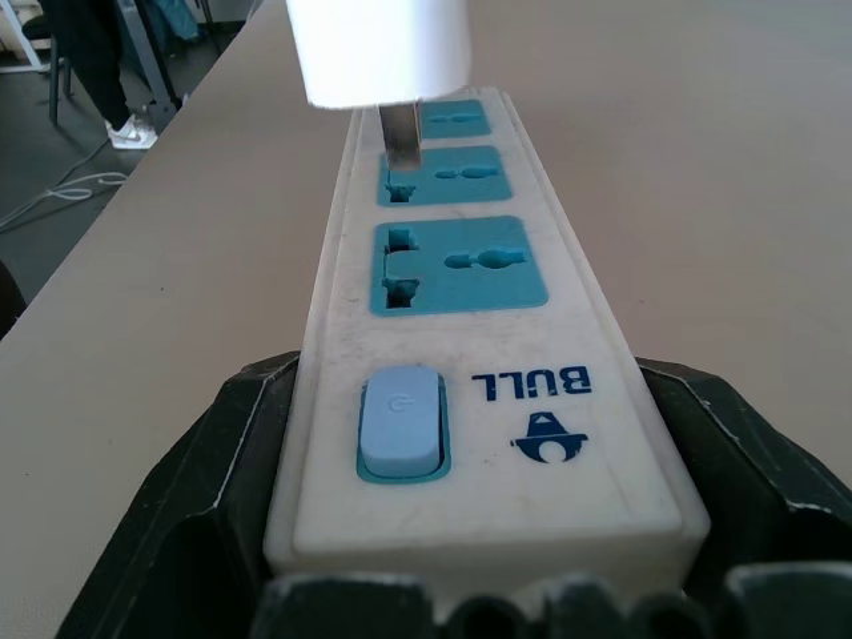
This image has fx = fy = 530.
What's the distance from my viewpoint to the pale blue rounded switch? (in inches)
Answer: Approximately 2.9 inches
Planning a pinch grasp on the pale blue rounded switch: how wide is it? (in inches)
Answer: Approximately 0.4 inches
